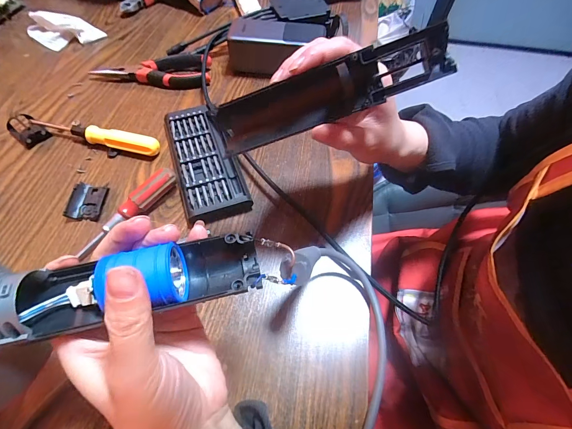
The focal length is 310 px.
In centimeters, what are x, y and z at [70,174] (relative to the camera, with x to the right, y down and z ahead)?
(-23.6, -4.4, 33.4)

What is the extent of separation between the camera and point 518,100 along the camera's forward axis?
1507mm

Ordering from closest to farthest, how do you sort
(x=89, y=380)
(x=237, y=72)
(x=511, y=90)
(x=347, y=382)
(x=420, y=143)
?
(x=89, y=380) < (x=347, y=382) < (x=420, y=143) < (x=237, y=72) < (x=511, y=90)

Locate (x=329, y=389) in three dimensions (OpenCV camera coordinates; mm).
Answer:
(34, 135, 237)

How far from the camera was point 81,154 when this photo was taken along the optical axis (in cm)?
35.0

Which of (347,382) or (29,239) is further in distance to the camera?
(29,239)

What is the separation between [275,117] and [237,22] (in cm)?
27.4

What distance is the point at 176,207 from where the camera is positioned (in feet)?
1.041

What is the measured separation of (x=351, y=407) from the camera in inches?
9.06

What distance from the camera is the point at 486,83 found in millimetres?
1508

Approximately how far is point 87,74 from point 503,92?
1786 millimetres

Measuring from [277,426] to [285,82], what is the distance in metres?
0.243

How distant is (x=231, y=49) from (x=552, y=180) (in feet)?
1.234

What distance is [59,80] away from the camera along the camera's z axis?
0.414 metres

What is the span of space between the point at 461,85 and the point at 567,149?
1.565 m

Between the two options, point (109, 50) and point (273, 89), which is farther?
point (109, 50)

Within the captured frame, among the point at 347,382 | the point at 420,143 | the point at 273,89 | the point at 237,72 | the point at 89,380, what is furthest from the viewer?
the point at 237,72

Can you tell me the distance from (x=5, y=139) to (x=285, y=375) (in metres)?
0.405

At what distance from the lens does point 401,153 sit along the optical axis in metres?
0.269

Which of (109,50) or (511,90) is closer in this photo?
(109,50)

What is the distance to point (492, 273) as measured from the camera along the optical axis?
231 millimetres

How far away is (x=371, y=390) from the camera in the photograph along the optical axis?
0.775 feet

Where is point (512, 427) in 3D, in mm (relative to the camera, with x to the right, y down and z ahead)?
(191, 180, 258)
